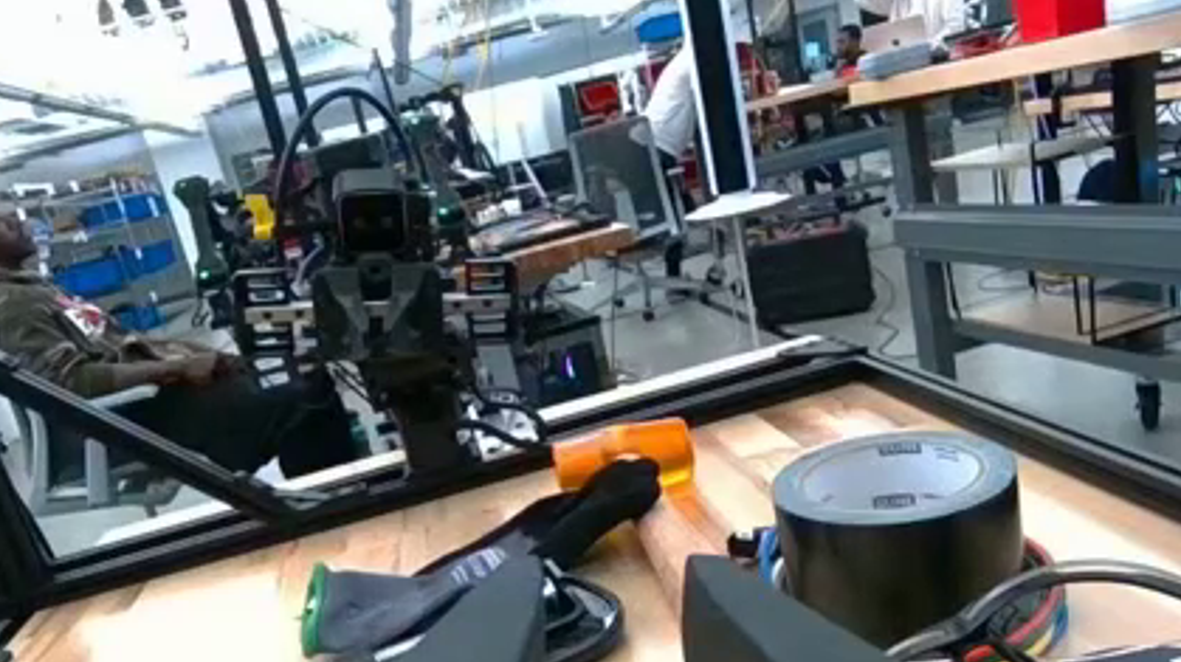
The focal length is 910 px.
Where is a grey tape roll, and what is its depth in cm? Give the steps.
Position in the image: (880, 561)
Edges: (784, 555), (1018, 521)
Span in pixels = sqrt((1018 - 784)**2 + (555 - 521)**2) = 236 px
Physical span ~ 9.2 cm
Distance from the camera = focal length * physical span / span in pixels = 910 * 9.2 / 236 = 35.5 cm
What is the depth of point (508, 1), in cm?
486.1
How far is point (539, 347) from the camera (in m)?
3.044
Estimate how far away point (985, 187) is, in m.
2.087
